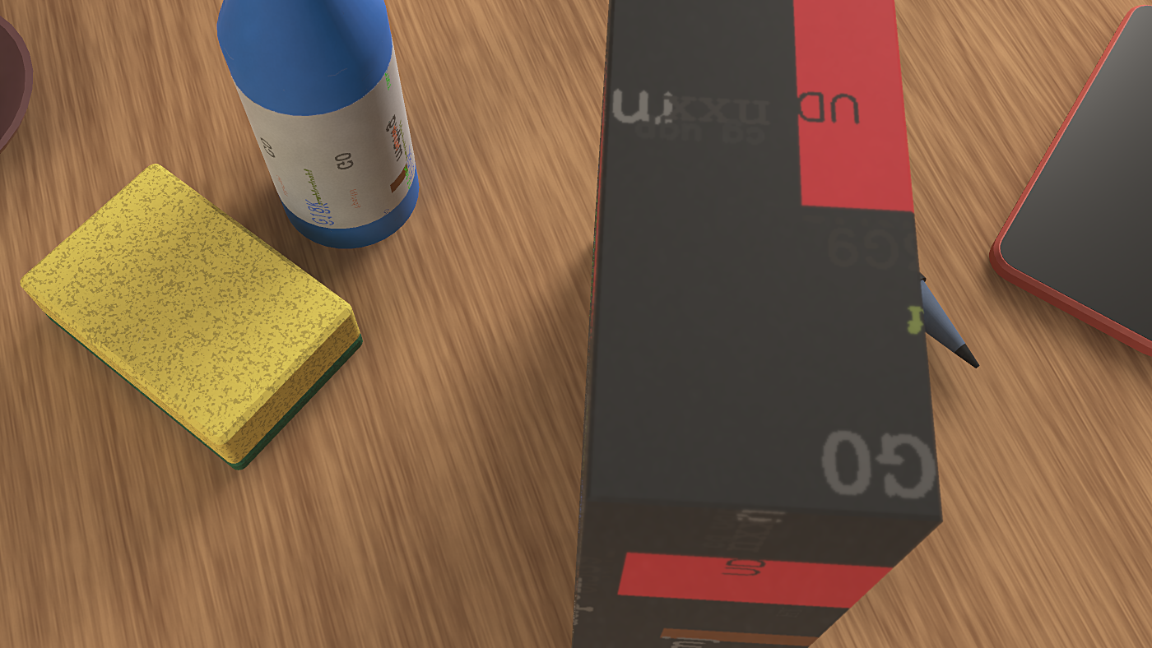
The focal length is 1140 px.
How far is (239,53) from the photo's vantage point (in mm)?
347

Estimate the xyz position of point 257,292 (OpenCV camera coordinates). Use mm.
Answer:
(-110, -11, 395)

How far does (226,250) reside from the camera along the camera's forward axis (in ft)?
1.319

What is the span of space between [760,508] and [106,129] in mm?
362

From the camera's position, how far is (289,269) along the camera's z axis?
39.9 centimetres

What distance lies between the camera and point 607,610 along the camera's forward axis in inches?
10.56

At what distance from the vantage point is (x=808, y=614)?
0.261m

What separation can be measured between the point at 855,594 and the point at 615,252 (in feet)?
0.303

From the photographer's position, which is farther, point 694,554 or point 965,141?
point 965,141

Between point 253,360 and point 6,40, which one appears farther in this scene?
point 6,40

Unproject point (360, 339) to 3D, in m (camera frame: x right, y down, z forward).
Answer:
(-0.079, 0.006, 0.413)

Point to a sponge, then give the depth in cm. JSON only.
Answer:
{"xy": [196, 313], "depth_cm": 39.1}

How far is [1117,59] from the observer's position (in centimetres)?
47.4

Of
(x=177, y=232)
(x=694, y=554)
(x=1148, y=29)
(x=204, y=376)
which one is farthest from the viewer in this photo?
(x=1148, y=29)

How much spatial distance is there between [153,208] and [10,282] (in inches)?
2.67

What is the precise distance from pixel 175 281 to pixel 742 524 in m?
0.263

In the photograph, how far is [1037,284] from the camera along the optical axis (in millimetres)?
426

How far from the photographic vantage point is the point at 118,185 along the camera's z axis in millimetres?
447
